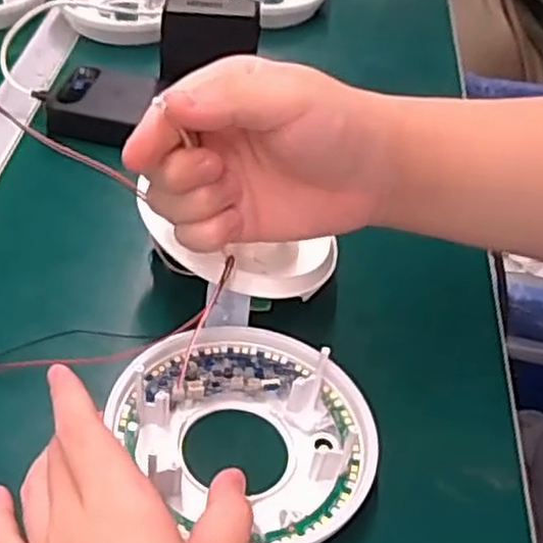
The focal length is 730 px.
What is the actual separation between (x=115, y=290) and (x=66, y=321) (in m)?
0.04

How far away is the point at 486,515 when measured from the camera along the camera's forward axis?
0.38 metres

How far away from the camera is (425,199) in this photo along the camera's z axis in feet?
1.26

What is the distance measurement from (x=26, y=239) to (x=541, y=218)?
1.005ft

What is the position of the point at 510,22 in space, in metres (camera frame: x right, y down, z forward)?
(0.319, -0.336, 1.125)

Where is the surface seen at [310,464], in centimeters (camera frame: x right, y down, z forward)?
(1.9, 10.0, 37.4)

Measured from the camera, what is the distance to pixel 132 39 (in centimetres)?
67.3

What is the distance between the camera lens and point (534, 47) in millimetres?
1088

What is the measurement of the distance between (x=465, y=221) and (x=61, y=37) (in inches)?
17.76

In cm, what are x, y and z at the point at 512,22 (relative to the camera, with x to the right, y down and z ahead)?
(32.0, -33.4, 111.9)

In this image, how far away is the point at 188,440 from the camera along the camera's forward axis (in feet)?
1.23

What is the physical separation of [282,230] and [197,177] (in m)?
0.06

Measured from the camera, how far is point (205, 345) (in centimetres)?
40.5

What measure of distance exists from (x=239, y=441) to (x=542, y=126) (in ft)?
0.70

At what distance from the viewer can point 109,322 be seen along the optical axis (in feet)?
1.43

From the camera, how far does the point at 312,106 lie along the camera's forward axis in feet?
1.11

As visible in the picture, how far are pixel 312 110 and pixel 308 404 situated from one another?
154 millimetres

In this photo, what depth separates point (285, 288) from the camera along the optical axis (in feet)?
1.37
